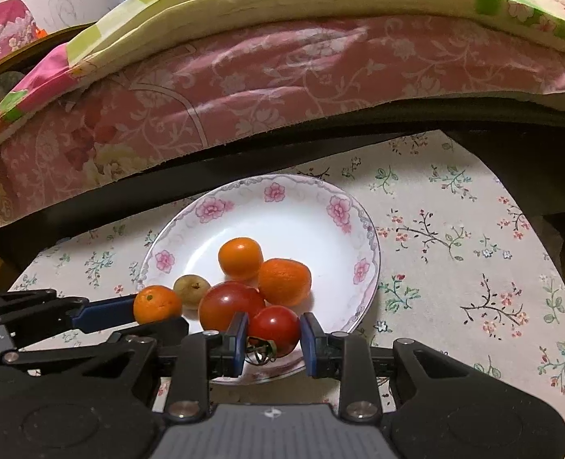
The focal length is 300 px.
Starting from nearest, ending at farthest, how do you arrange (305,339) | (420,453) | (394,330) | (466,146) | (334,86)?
(420,453) → (305,339) → (394,330) → (334,86) → (466,146)

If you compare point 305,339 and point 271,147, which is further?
point 271,147

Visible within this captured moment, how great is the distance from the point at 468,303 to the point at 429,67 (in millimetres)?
210

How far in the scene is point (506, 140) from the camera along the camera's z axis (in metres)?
0.273

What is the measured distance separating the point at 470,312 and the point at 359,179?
0.533ft

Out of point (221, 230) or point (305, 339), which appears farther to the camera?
point (221, 230)

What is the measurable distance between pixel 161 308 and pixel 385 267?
160 millimetres

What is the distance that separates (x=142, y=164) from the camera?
0.943 feet

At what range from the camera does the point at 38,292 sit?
0.465 feet

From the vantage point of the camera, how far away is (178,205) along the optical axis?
31.4 cm

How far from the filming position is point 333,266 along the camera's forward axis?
21.9cm

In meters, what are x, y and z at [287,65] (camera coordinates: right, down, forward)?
(0.006, -0.146, 0.242)

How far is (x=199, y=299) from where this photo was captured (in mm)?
206

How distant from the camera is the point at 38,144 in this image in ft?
0.904

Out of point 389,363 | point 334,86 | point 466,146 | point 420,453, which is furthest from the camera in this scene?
point 466,146

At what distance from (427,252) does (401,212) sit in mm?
48

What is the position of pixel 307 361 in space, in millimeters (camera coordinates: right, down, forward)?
(9, 48, 103)

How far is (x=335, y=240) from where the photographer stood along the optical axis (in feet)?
0.757

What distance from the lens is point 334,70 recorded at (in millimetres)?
240

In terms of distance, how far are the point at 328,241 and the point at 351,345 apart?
0.480 ft

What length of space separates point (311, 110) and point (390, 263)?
150 millimetres

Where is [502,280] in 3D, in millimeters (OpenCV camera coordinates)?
(167, 35, 184)

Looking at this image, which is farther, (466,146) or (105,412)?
(466,146)
